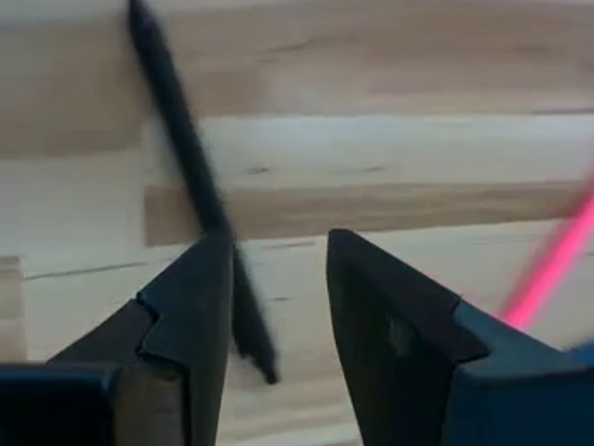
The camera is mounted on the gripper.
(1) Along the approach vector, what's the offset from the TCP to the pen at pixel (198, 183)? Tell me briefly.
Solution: Something like 75 millimetres.
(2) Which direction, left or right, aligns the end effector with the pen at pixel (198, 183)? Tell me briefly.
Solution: Easy: left.
